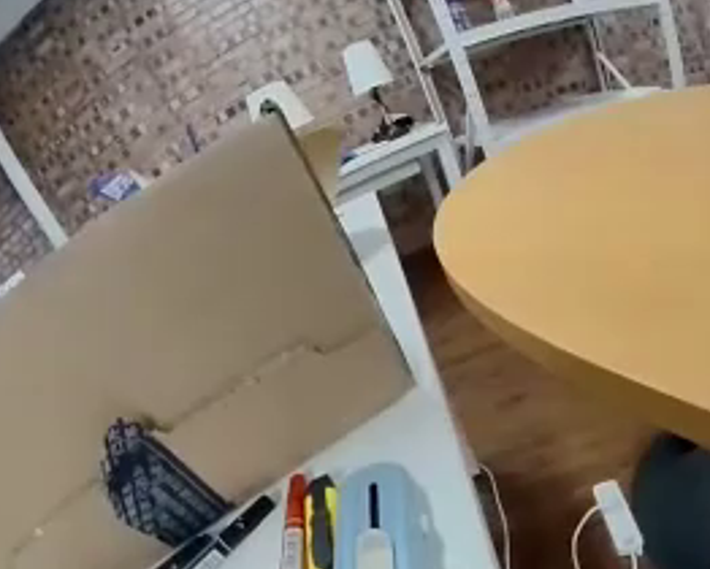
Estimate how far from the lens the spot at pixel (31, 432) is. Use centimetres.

13.9

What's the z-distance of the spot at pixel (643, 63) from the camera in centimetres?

195.2

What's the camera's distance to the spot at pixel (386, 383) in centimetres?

18.9

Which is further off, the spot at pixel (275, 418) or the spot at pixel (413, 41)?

spot at pixel (413, 41)

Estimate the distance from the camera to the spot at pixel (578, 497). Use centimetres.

78.0

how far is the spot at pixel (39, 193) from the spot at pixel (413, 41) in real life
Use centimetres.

204.4

